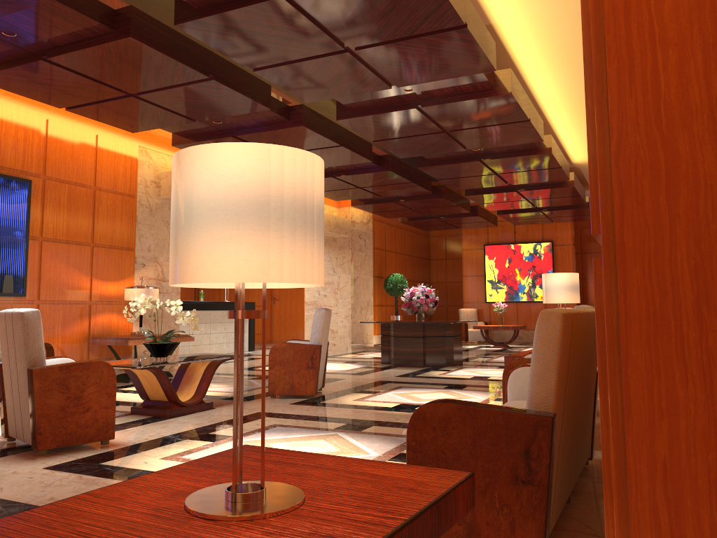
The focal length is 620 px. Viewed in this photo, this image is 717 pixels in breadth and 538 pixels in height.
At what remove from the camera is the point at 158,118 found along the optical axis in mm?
7579

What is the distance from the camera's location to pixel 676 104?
1168 millimetres

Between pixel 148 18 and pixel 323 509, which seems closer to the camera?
pixel 323 509

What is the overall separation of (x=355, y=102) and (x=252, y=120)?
1.49 m

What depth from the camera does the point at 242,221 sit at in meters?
1.21

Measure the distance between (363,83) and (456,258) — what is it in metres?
15.3

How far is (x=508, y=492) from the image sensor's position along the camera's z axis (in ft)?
7.30

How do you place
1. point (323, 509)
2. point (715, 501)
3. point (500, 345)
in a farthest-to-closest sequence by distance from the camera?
1. point (500, 345)
2. point (323, 509)
3. point (715, 501)

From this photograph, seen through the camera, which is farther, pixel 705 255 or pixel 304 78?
pixel 304 78

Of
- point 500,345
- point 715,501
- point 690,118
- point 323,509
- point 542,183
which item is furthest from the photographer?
point 500,345

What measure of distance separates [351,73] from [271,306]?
12.6 m

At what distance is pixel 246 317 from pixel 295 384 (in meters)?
5.48

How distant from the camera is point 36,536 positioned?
3.67ft

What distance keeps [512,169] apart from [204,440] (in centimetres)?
747

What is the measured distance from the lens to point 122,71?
19.9 ft

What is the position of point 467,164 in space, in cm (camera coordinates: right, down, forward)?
(177, -129, 1011)

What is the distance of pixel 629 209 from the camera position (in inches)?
46.7

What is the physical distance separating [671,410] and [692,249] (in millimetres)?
295

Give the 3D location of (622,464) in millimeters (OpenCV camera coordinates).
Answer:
(502, 419, 1178)

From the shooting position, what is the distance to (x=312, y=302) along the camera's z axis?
1557cm

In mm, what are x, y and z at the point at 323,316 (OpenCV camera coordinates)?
(-378, 793, 6759)

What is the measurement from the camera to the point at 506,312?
18.1 meters
